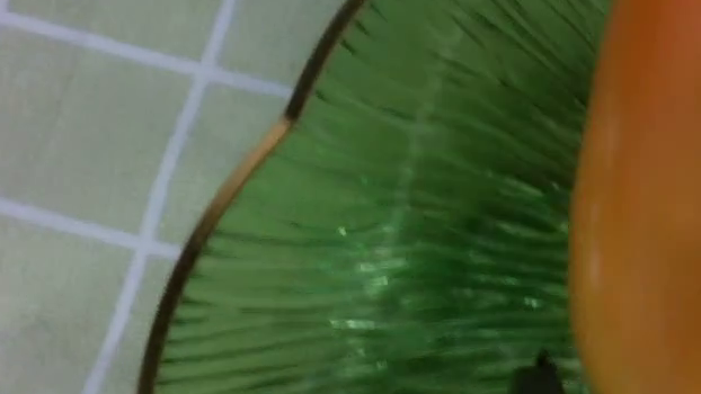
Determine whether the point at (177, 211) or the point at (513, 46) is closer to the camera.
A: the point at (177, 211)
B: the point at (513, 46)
B

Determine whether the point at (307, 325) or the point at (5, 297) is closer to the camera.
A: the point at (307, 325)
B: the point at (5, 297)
A

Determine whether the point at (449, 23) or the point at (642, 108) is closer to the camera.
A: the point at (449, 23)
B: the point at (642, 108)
B

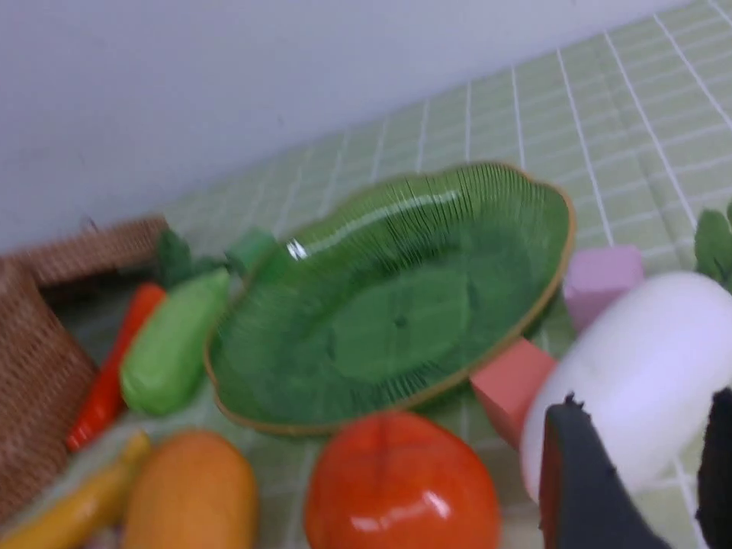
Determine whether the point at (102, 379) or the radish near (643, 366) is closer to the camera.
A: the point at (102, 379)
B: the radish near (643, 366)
B

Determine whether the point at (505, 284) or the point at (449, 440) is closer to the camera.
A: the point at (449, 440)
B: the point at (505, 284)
A

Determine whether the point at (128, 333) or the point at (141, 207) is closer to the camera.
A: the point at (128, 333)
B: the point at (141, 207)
A

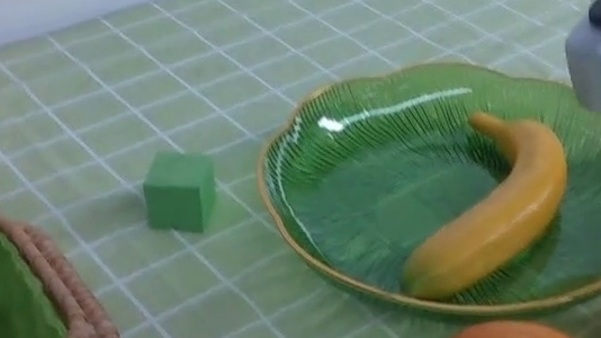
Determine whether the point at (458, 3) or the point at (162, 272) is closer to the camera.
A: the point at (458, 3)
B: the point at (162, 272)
B

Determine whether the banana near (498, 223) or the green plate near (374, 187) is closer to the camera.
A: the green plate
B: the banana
B

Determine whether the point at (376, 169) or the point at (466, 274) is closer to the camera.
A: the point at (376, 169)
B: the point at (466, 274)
B

